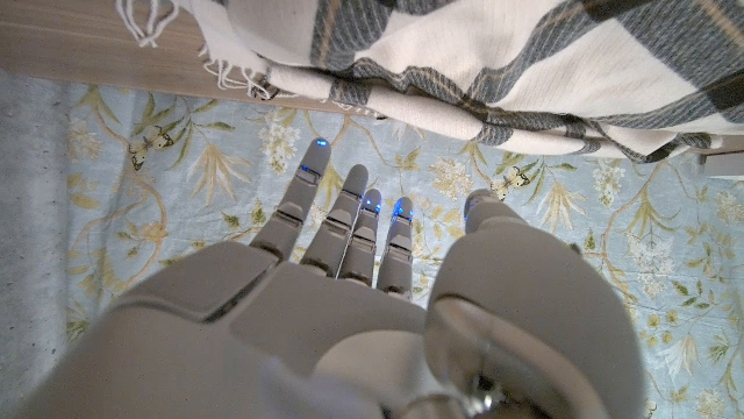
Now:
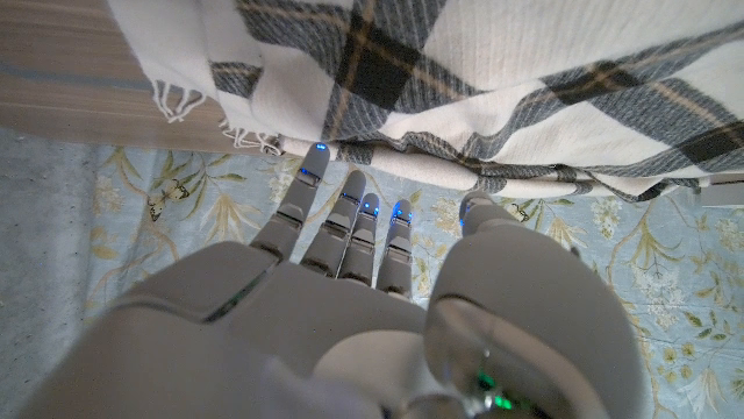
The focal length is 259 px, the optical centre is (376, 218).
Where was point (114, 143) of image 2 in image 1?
[87, 81]
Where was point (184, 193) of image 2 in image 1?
[168, 141]
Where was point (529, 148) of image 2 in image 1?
[542, 89]
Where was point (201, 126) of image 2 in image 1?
[180, 57]
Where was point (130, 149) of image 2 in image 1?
[106, 89]
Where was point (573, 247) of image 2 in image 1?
[571, 213]
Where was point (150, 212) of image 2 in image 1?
[132, 160]
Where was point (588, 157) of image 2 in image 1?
[604, 103]
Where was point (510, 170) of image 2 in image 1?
[518, 120]
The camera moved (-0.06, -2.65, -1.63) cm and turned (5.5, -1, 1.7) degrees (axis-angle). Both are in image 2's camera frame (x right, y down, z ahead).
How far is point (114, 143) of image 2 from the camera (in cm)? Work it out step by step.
Same point in image 1: (87, 81)
Lens distortion: small, but non-square pixels can throw off triangulation
Depth ≈ 45.9 cm
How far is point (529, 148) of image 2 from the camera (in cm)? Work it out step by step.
Same point in image 1: (542, 89)
Lens distortion: small, but non-square pixels can throw off triangulation
Depth ≈ 26.7 cm
